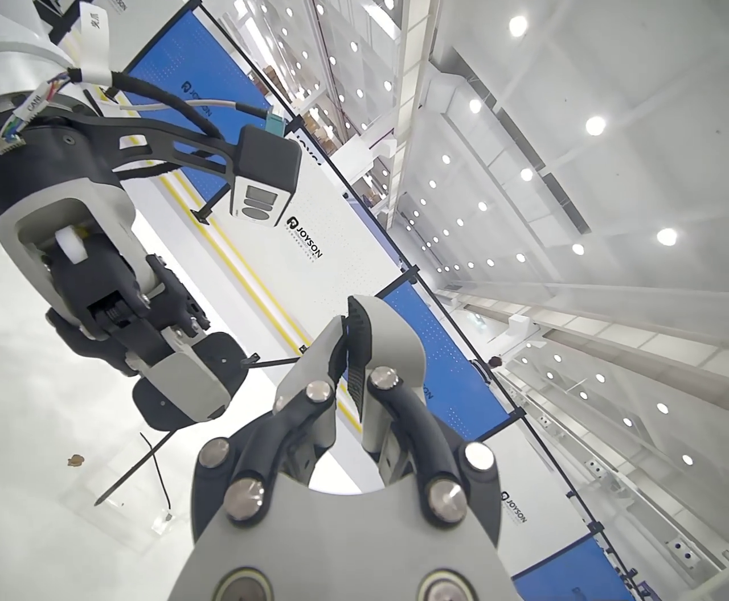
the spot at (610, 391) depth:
368 cm
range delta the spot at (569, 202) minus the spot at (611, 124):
84 cm
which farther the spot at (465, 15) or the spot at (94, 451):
the spot at (465, 15)
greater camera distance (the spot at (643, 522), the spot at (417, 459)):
the spot at (643, 522)
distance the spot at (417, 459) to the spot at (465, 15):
385 cm
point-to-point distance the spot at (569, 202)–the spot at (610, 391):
274 cm
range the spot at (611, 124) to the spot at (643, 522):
447 cm
